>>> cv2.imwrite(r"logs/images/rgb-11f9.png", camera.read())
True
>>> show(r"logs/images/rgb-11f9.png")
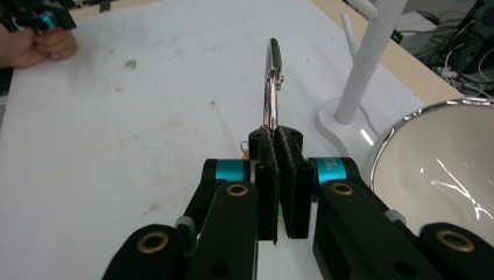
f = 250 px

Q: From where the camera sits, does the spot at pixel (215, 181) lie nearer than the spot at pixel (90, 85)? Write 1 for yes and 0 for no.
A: 1
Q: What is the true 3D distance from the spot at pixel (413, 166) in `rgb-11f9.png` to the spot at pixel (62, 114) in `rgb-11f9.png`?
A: 39.8 cm or so.
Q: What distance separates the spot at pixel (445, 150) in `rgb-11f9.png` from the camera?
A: Somewhere near 20.4 cm.
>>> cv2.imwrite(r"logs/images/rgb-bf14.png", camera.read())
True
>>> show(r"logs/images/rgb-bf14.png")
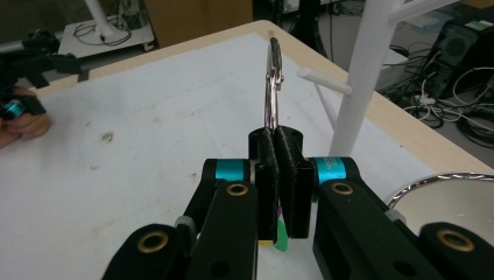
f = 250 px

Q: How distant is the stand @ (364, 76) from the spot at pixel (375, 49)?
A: 1.9 cm
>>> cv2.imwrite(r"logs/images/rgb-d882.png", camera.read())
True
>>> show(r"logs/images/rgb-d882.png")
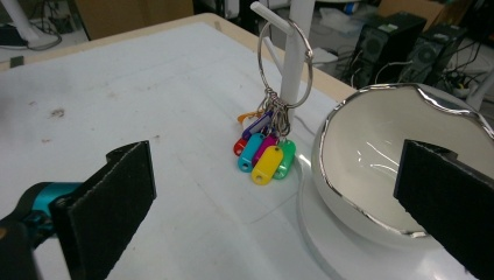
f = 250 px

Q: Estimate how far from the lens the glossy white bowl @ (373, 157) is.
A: 24.9 cm, roughly.
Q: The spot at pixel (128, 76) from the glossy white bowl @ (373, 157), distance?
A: About 38.4 cm.
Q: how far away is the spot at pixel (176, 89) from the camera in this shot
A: Roughly 39.3 cm.
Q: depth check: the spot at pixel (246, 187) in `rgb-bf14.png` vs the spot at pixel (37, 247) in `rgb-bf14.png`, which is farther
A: That would be the spot at pixel (37, 247) in `rgb-bf14.png`.
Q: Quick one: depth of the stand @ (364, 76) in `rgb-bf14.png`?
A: It's about 17.0 cm away.
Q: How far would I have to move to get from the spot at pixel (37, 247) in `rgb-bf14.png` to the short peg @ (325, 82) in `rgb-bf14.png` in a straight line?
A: About 31.8 cm.
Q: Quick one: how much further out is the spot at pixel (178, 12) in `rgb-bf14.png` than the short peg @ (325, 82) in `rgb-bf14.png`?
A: The spot at pixel (178, 12) in `rgb-bf14.png` is farther by 150.2 cm.
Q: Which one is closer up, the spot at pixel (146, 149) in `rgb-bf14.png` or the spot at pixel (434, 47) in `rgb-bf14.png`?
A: Should be the spot at pixel (146, 149) in `rgb-bf14.png`.
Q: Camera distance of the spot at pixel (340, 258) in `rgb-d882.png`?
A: Estimated at 20.7 cm.
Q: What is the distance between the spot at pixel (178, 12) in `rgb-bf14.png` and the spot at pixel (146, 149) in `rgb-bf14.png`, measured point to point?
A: I get 160.4 cm.
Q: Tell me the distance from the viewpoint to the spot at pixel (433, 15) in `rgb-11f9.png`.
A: 139.6 cm, roughly.
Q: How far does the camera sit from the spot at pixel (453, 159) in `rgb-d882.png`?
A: It's roughly 7.3 cm from the lens.
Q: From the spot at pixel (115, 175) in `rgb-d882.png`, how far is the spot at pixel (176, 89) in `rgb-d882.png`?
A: Just about 34.5 cm.
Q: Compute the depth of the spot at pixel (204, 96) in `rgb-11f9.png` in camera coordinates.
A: Close to 33.2 cm.
